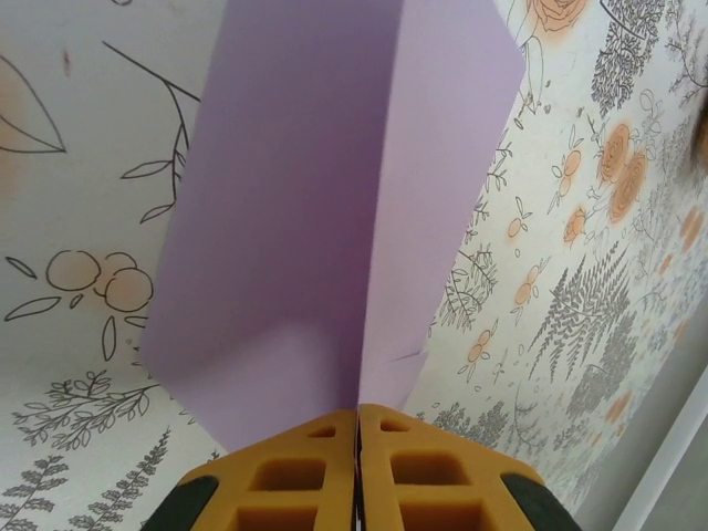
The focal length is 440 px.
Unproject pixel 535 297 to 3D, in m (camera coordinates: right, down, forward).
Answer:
(0.092, 0.015, 0.213)

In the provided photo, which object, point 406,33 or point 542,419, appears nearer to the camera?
point 406,33

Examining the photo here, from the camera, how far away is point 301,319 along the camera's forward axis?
115 mm

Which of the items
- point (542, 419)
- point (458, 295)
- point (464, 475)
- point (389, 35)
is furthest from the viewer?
point (542, 419)

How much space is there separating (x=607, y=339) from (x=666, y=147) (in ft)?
0.50

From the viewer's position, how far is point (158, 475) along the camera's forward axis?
0.11 m

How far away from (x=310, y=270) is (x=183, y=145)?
0.04 meters

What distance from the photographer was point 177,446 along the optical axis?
10.7 centimetres

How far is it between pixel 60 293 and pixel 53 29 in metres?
0.04

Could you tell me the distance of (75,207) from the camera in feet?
0.24

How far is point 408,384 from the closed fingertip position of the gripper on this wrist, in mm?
76

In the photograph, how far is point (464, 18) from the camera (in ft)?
0.37

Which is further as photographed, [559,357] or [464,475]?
[559,357]

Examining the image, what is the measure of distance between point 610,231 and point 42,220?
266mm

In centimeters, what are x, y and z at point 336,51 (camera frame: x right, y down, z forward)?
(-0.3, -4.6, 9.2)

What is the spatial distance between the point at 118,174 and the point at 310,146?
3.9cm

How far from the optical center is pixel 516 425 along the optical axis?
27.1 cm

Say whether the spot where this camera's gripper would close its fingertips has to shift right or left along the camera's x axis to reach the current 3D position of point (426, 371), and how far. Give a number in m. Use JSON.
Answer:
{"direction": "right", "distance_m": 0.029}

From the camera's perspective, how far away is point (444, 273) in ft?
0.50

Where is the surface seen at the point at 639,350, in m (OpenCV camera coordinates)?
(0.291, 0.085, 0.432)

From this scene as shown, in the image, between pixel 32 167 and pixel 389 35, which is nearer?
pixel 32 167

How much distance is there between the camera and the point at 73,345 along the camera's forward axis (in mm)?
82

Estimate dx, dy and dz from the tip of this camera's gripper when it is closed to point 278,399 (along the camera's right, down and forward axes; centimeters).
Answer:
(-2.2, 0.3, 2.9)

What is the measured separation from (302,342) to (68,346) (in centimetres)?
5.5

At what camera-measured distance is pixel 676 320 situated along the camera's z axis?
0.51 m

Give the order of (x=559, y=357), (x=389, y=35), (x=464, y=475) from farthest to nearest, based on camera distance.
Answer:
1. (x=559, y=357)
2. (x=389, y=35)
3. (x=464, y=475)

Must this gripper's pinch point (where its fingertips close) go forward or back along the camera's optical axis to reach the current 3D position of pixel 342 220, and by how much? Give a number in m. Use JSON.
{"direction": "forward", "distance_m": 0.017}
